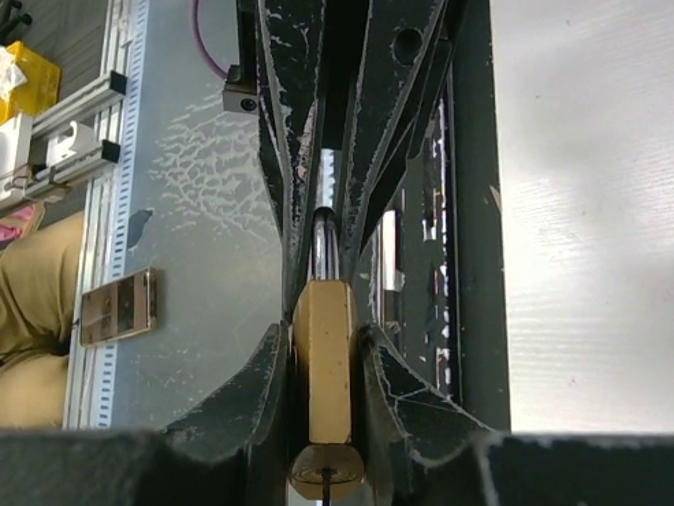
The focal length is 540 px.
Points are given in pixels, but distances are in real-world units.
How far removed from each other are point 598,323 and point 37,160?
92.3 cm

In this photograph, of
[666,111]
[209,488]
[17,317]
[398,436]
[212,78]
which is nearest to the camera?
[209,488]

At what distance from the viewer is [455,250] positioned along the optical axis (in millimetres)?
432

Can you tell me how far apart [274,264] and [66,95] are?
9.237 feet

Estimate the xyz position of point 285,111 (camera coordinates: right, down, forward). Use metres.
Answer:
(-0.014, -0.038, 0.143)

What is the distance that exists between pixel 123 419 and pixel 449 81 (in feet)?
1.756

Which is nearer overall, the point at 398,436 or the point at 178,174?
the point at 398,436

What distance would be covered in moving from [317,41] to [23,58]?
3.293 metres

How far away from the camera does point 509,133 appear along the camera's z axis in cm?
41.7

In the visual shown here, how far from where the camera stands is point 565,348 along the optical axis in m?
0.362

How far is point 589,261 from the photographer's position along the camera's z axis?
363 mm

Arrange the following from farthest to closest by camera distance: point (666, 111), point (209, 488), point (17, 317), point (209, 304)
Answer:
point (17, 317)
point (209, 304)
point (666, 111)
point (209, 488)

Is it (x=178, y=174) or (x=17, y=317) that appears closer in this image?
(x=178, y=174)

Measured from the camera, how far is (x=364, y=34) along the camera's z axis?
14.5 centimetres

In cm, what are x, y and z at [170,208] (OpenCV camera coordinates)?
(-20.8, -5.5, 66.6)

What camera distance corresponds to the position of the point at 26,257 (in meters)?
0.964

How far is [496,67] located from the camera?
434mm

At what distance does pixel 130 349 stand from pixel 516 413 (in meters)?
0.484

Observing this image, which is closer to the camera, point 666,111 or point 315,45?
point 315,45

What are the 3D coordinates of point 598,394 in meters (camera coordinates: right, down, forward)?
(0.171, 0.093, 0.344)

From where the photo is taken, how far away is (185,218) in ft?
2.109

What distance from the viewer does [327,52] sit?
14.2cm

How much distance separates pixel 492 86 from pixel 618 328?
0.215 meters
